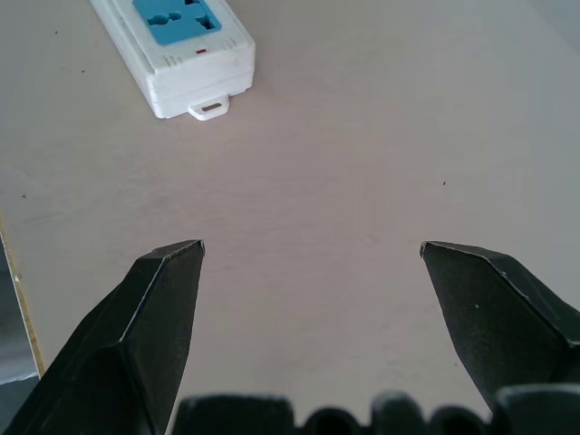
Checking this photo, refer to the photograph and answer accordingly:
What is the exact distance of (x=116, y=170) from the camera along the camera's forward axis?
18.4 centimetres

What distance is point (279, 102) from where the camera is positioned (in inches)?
8.73

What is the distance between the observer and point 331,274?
18.5cm

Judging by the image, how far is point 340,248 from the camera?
192 millimetres

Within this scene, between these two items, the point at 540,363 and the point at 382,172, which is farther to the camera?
the point at 382,172

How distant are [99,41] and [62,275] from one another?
143 millimetres

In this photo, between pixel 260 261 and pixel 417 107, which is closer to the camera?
pixel 260 261

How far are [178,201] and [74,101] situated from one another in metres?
0.082

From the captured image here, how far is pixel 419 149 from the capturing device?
230 millimetres

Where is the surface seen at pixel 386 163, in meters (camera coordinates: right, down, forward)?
(0.063, -0.033, 0.221)

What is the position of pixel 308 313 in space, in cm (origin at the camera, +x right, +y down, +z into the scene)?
(1.1, 4.7, 17.4)

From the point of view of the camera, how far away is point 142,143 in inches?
7.63

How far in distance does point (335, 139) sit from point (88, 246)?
149mm

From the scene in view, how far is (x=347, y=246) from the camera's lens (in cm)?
19.3

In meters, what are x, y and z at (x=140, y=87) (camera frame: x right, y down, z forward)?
(-0.082, -0.073, 0.202)

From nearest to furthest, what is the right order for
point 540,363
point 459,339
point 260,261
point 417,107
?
point 540,363 < point 459,339 < point 260,261 < point 417,107

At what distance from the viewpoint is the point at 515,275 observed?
71mm

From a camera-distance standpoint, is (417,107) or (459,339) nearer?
(459,339)

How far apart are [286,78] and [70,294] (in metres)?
0.173

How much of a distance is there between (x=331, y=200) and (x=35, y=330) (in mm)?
155

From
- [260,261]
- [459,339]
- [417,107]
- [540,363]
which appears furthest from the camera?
[417,107]

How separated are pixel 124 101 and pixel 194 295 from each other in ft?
0.501

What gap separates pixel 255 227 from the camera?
7.43 inches
